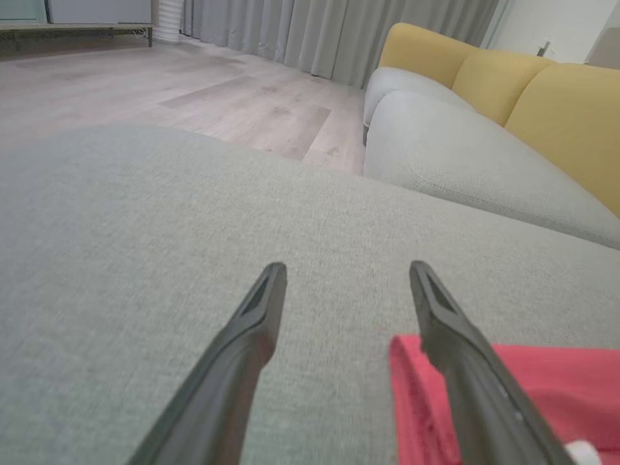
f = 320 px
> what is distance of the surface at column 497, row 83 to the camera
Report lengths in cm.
162.1cm.
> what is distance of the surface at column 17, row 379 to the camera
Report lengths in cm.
13.8cm.
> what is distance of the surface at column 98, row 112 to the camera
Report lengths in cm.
132.5cm.
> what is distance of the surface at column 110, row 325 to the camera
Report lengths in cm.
16.5cm.
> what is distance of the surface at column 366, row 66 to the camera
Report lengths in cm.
329.7cm.
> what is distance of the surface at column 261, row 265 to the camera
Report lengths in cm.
21.6cm.
